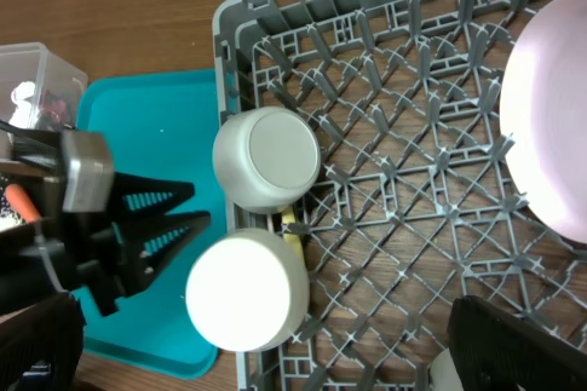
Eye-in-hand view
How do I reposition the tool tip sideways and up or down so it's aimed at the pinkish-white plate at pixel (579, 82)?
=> 0.249 metres right, then 0.006 metres up
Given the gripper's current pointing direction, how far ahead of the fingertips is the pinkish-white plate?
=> ~0.242 metres
